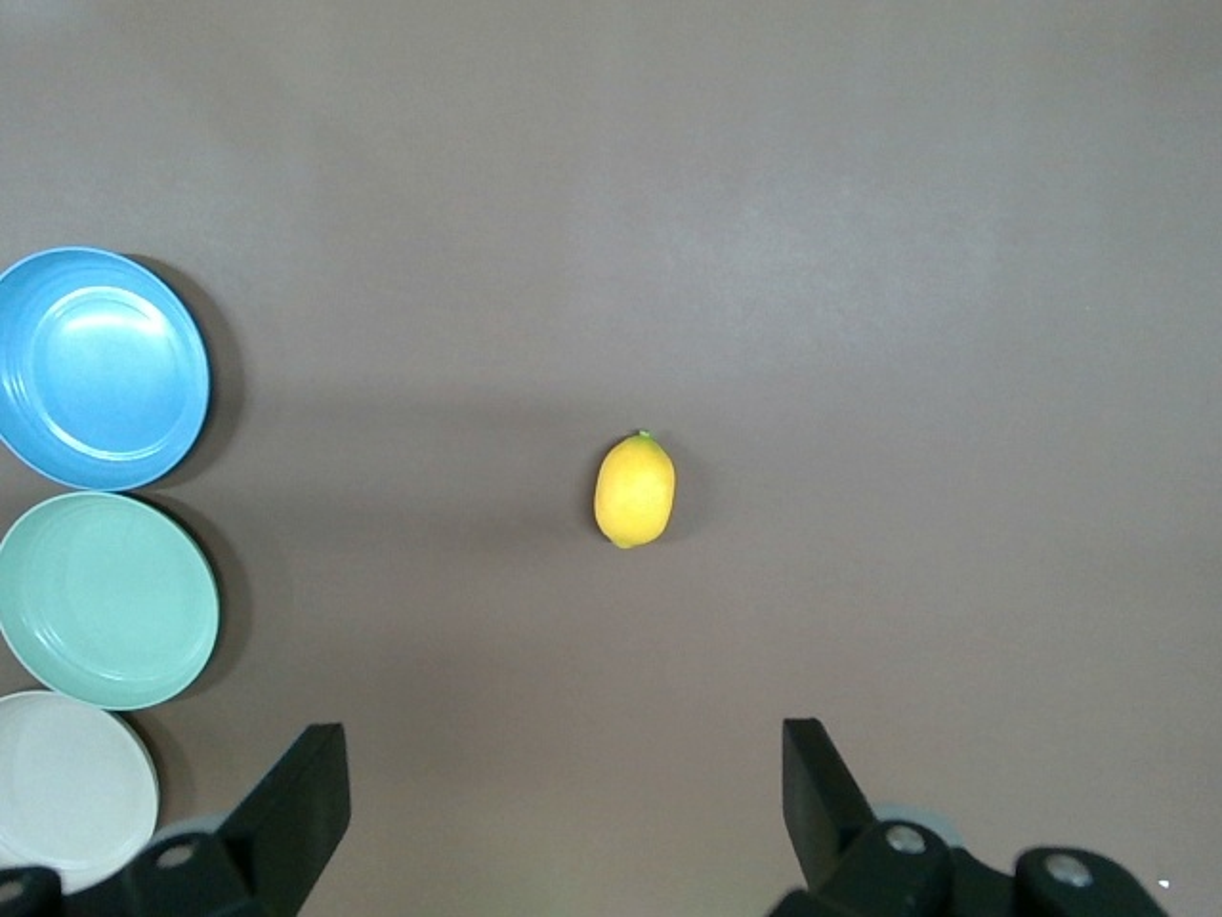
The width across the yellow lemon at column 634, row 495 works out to 0.057 meters.
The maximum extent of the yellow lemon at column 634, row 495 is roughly 0.091 meters.
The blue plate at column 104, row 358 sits 0.609 meters from the camera.
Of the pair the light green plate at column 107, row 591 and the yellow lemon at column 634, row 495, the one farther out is the light green plate.
